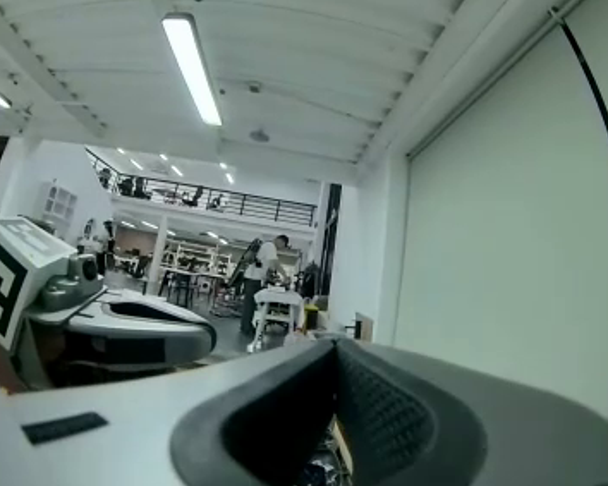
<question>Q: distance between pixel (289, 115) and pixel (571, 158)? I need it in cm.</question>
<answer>about 260.7 cm</answer>
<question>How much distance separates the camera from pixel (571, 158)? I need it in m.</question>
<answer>about 0.716 m</answer>
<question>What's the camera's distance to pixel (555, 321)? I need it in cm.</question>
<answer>about 76.3 cm</answer>
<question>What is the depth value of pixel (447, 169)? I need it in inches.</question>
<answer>about 67.5 in</answer>
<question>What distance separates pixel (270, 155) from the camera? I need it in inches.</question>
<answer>about 140.8 in</answer>
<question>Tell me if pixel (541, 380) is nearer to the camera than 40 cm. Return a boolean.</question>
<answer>false</answer>
